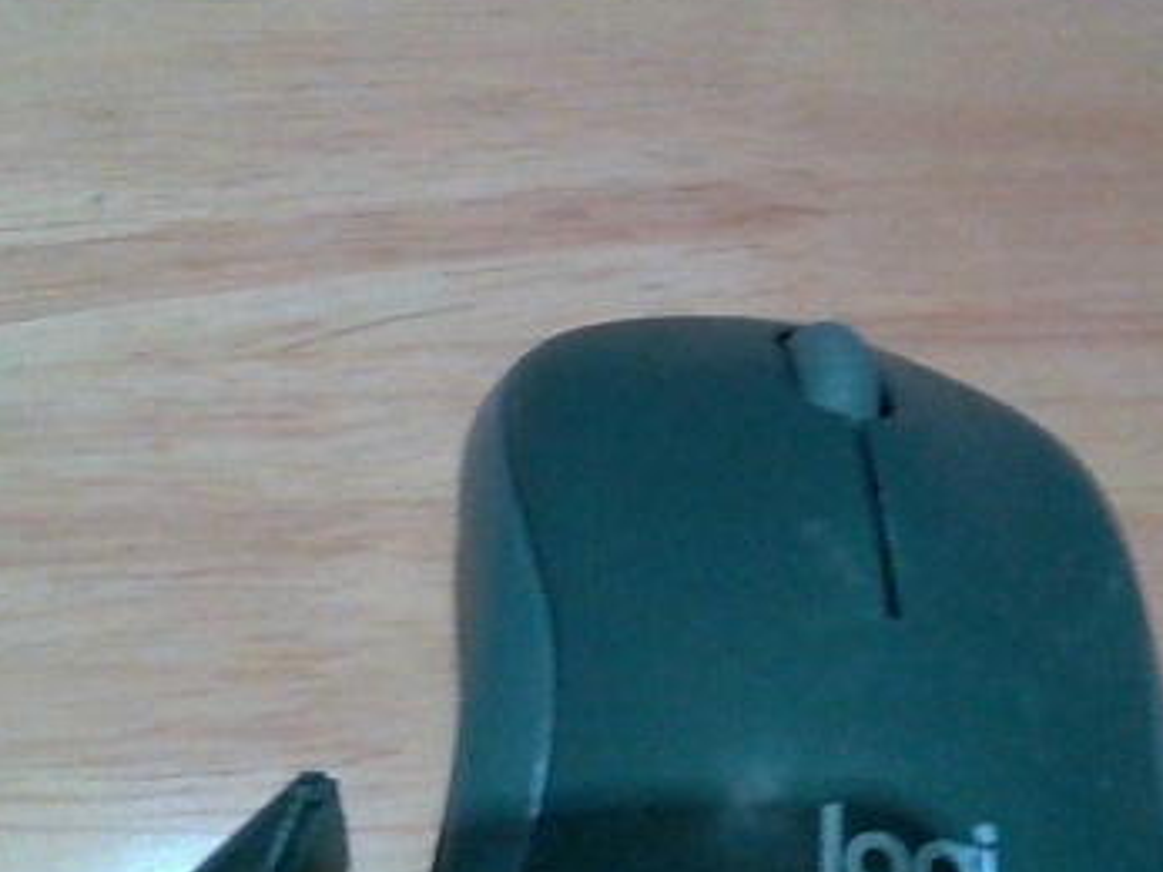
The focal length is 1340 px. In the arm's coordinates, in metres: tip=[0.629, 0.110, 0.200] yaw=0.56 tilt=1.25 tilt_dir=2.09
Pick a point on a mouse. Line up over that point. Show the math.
Mouse: pixel (806, 585)
Where the gripper would land: (742, 828)
Offset right in the picture ~ 0.002 m
Offset up in the picture ~ 0.011 m
Picture right, in the arm's axes = (cos(yaw), sin(yaw)) = (cos(0.56), sin(0.56)) = (0.847, 0.531)
Picture up, in the arm's axes = (-sin(yaw), cos(yaw)) = (-0.531, 0.847)
Move = offset right * picture right + offset up * picture up = 0.002 * (0.847, 0.531) + 0.011 * (-0.531, 0.847) = (-0.004, 0.010) m
Target = tip + move = (0.629, 0.110) + (-0.004, 0.010) = (0.625, 0.120) m
Distance to move = sqrt((-0.004)**2 + 0.010**2) = 0.011 m
Lined up before the move (within 0.02 m)? 0.011 < 0.02, so yes
